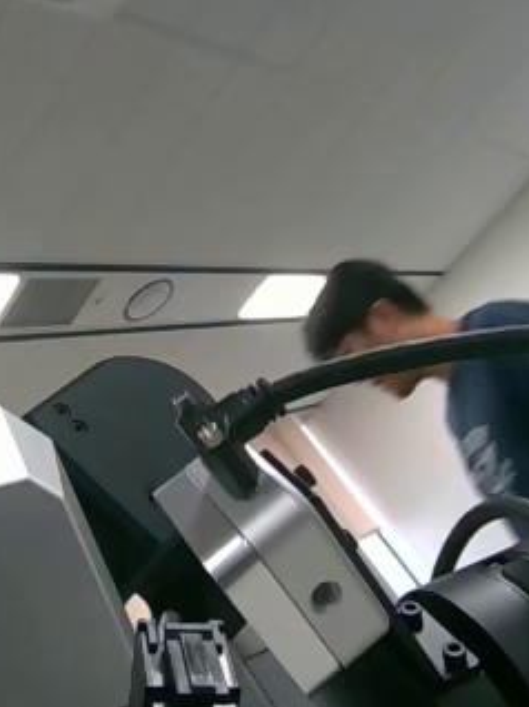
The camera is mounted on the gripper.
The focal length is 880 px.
Operator: How much distance lies between the point at (25, 399) and the point at (47, 528), point to point in cm? Digits only.
Robot: 339.4
Operator: How far does the camera sit from the point at (503, 570) in cm? Digits only.
Robot: 23.2
Operator: Which has the larger distance to the camera, the point at (458, 534) or the point at (316, 621)?
Robot: point at (458, 534)
Operator: What's the distance from my viewpoint to the point at (47, 528) in cm? Digits only.
Robot: 31.4
Operator: What distance separates the point at (505, 263) from the camera in cm? Digits only.
Robot: 511.0
Operator: For this image, determine the depth of the point at (243, 52). (in cm) Digits only.
Robot: 269.3
Operator: I need to know if the point at (25, 399) is closer than 700 centimetres to the camera.
Robot: yes
Operator: Can you measure the point at (505, 263) to the point at (243, 52) in cm? Digits only.
Robot: 284.9
